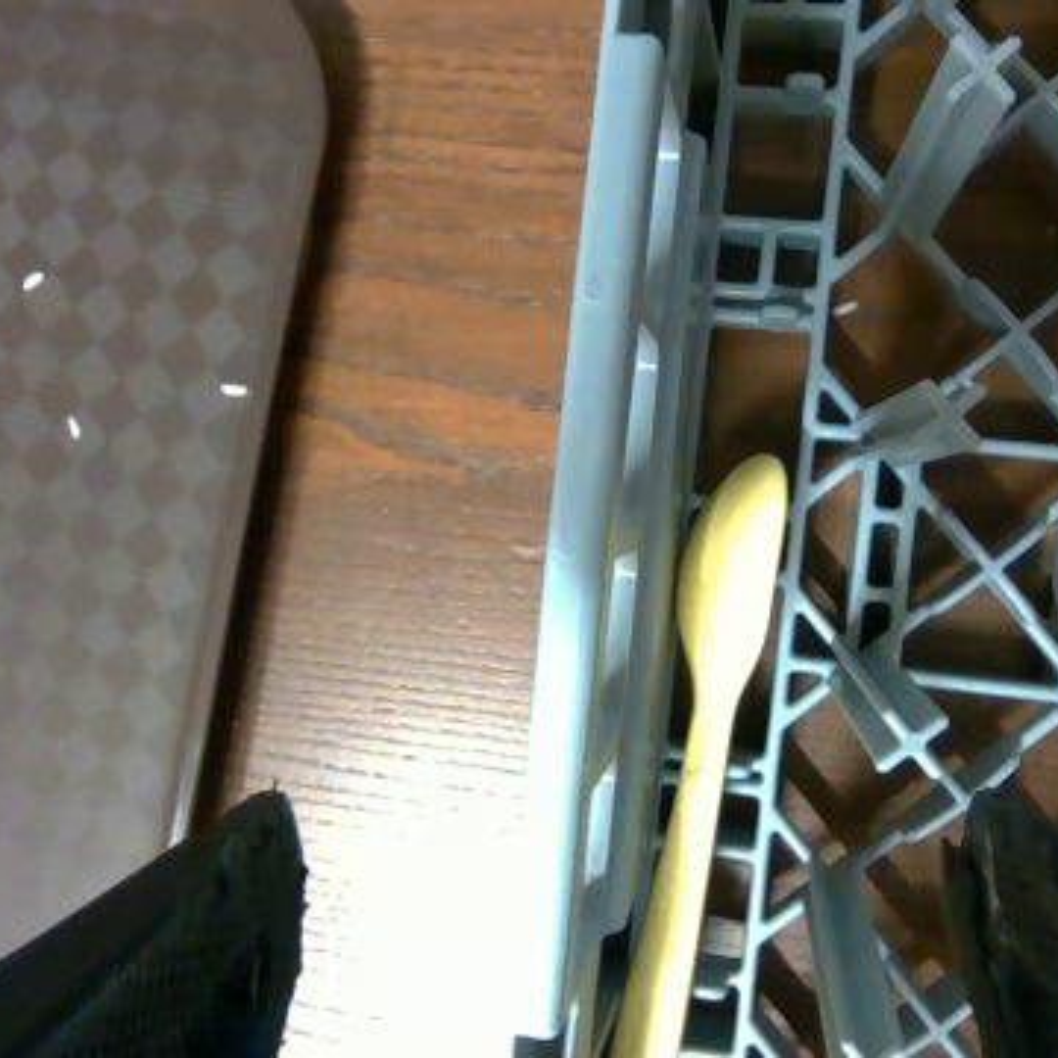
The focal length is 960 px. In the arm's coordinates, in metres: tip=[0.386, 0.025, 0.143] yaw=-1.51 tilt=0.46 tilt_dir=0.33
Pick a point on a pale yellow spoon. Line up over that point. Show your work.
Pale yellow spoon: pixel (724, 598)
Where the gripper would land: (686, 685)
Offset right in the picture ≈ 0.008 m
Offset up in the picture ≈ 0.021 m
Picture right, in the arm's axes = (cos(yaw), sin(yaw)) = (cos(-1.51), sin(-1.51)) = (0.061, -0.998)
Picture up, in the arm's axes = (-sin(yaw), cos(yaw)) = (0.998, 0.061)
Move = offset right × picture right + offset up × picture up = 0.008 × (0.061, -0.998) + 0.021 × (0.998, 0.061) = (0.021, -0.007) m
Target = tip + move = (0.386, 0.025) + (0.021, -0.007) = (0.407, 0.018) m
Length of the move = √(0.021² + (-0.007)²) = 0.022 m
Lined up already (within 0.02 m)? 0.022 ≥ 0.02, so no
